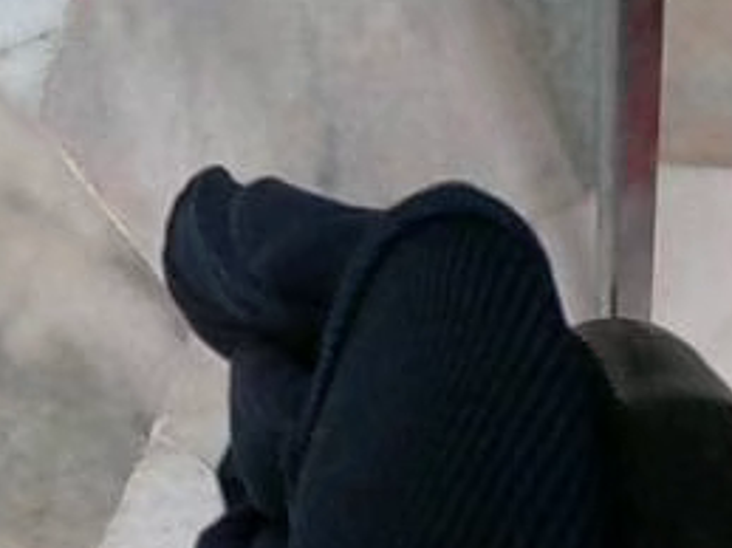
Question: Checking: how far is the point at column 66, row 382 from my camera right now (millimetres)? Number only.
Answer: 655

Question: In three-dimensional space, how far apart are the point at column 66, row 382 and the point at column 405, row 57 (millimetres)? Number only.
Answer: 278

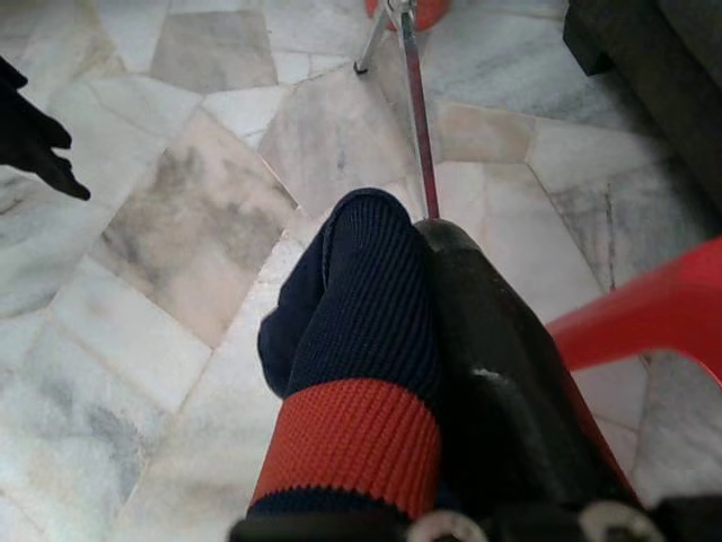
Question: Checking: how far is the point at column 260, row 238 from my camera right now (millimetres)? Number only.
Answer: 826

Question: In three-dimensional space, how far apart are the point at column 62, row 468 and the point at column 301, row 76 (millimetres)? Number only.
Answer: 844

